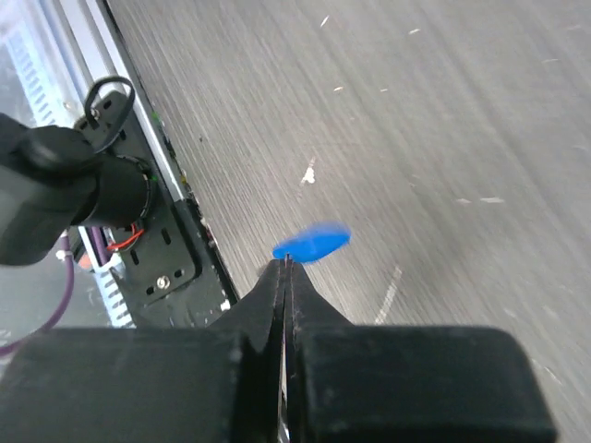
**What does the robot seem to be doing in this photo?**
Handling a small item

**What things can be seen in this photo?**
There is a black gripper, a small blue object, a grey surface with pale marks, and some black equipment with cables.

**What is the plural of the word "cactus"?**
The plural of "cactus" is "cacti", though "cactuses" is also accepted.

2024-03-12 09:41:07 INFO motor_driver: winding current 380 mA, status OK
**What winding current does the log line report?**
The log line reports a winding current of 380 mA.

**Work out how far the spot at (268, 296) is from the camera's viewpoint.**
Estimated at 10.2 cm.

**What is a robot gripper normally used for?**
It is used to grasp, hold and move objects.

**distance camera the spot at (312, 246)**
Maybe 28.0 cm.

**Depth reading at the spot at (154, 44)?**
I'd estimate 34.1 cm.

